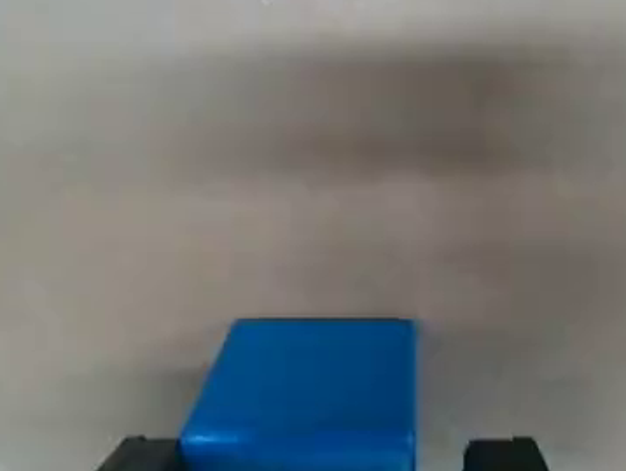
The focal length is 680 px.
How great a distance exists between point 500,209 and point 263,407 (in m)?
0.074

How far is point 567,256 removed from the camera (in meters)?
0.166

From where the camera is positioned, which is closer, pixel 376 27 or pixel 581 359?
pixel 376 27

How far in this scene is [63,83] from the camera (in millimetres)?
166

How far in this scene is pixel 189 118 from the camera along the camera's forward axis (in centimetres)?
16.6

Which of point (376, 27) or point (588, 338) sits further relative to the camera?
point (588, 338)

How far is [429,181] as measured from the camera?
16.3 cm

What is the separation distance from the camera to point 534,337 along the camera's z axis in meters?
0.176

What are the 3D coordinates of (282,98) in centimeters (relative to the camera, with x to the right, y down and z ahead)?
(-0.7, -3.2, 16.1)

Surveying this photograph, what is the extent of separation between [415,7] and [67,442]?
0.530ft

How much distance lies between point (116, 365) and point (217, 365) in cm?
4.5

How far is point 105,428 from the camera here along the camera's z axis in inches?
8.15

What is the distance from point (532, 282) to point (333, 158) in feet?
0.198

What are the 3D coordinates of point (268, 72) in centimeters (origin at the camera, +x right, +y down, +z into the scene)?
(-1.0, -3.8, 15.9)

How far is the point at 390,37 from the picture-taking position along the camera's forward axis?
151mm

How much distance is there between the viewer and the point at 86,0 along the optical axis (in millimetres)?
158

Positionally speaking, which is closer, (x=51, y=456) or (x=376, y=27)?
(x=376, y=27)

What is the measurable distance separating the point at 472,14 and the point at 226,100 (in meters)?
0.060

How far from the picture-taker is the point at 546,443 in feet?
0.621

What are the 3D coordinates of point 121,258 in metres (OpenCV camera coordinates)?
(-0.050, 0.006, 0.183)

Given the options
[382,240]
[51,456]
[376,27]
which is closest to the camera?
[376,27]

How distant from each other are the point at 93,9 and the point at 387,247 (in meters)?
0.088

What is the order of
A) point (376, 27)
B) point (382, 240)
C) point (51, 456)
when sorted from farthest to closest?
point (51, 456)
point (382, 240)
point (376, 27)
